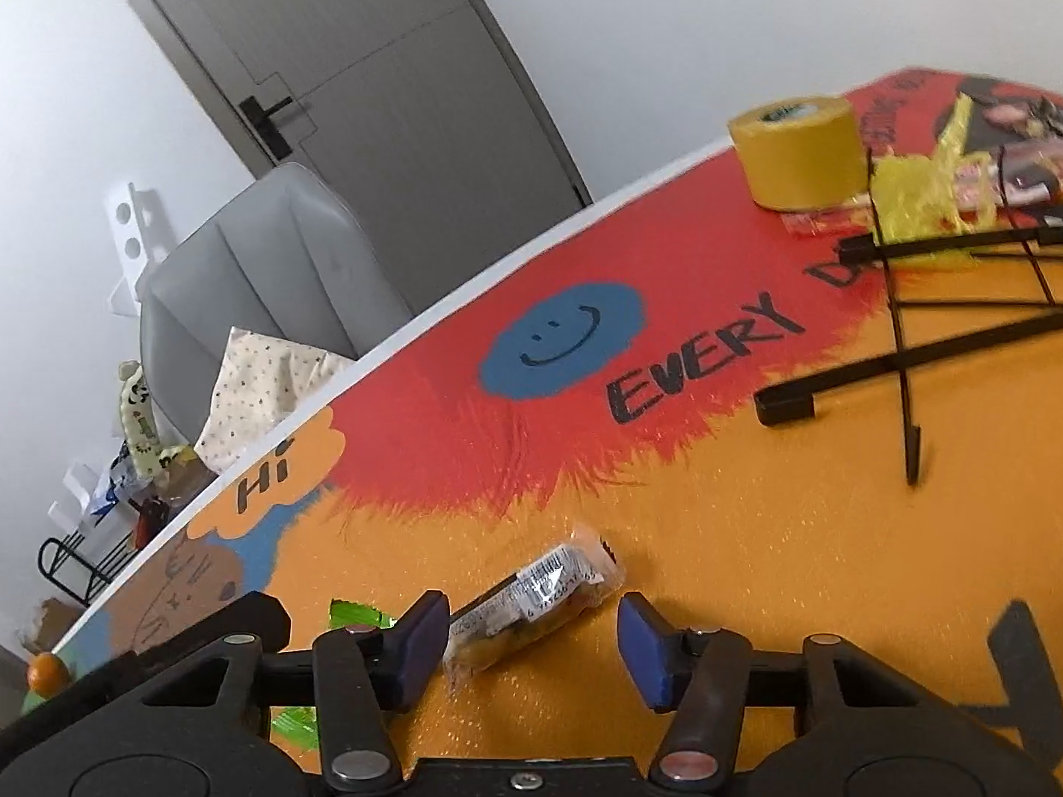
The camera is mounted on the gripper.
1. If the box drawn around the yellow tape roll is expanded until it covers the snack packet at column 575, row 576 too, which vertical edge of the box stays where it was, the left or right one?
right
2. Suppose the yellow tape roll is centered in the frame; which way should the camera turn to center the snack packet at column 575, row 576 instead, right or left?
left
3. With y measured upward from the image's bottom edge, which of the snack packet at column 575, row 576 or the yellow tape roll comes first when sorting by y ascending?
the snack packet
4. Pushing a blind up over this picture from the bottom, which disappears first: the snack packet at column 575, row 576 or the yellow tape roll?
the snack packet
